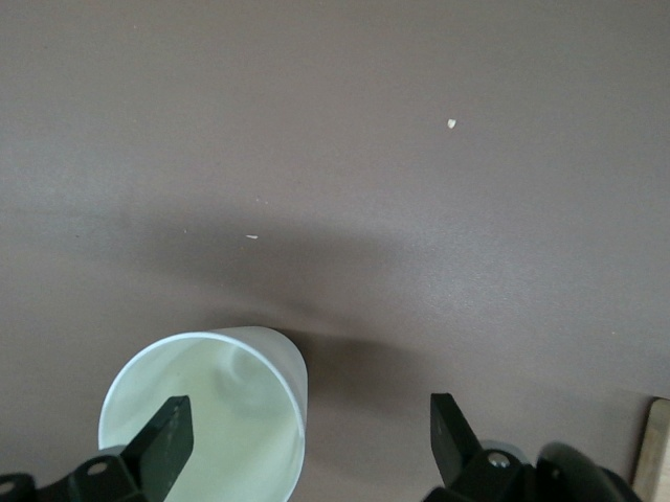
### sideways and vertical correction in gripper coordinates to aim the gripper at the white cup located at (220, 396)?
5.4cm to the left, 2.8cm down

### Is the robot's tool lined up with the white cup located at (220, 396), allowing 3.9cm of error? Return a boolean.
false

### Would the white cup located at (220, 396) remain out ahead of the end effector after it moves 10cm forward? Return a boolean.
false

